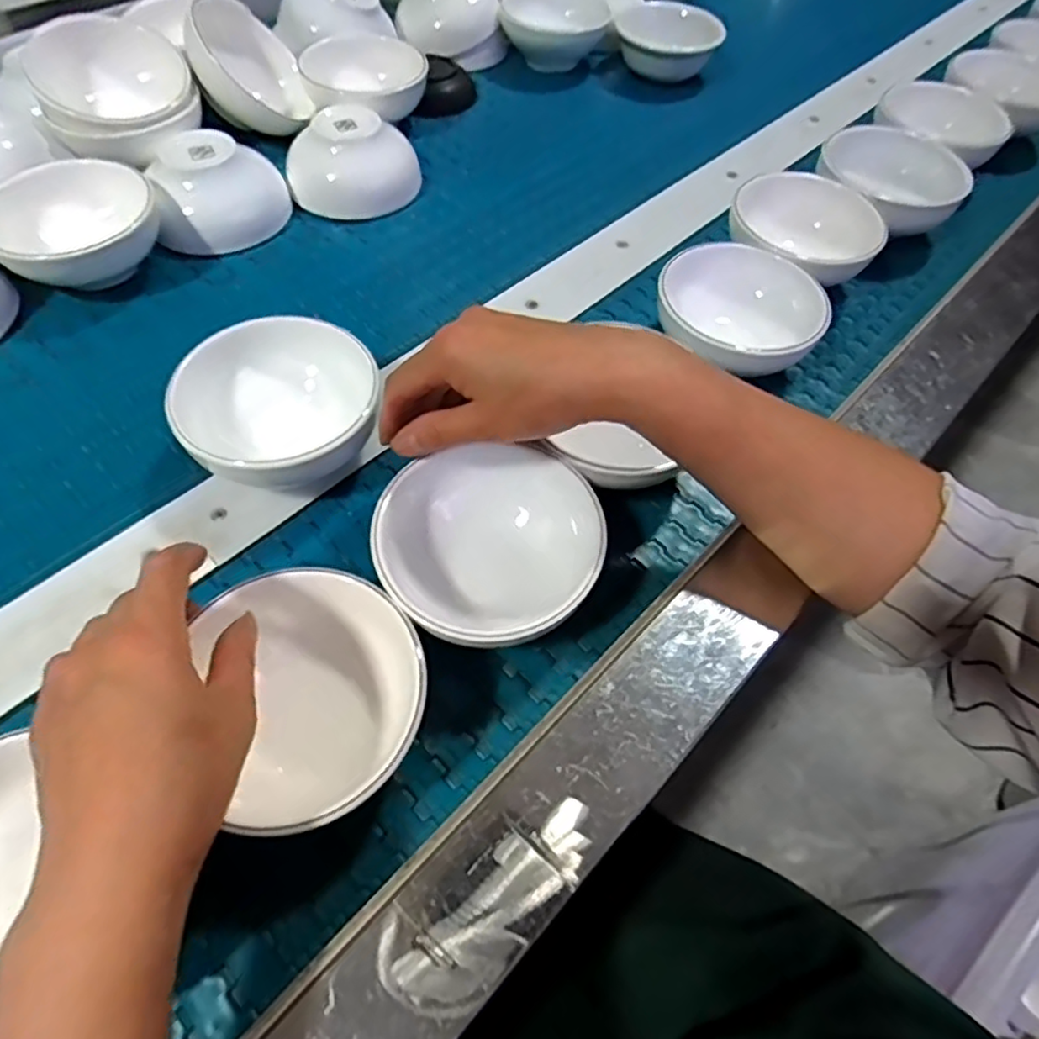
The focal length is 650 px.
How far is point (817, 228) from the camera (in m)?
0.49
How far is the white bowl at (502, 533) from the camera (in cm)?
35.1
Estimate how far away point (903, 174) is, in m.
0.53
